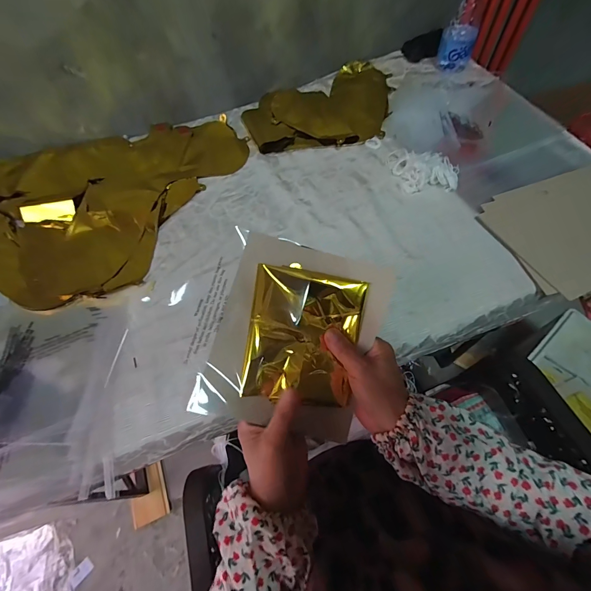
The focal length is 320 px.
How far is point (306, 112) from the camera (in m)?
0.637
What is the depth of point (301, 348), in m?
0.326
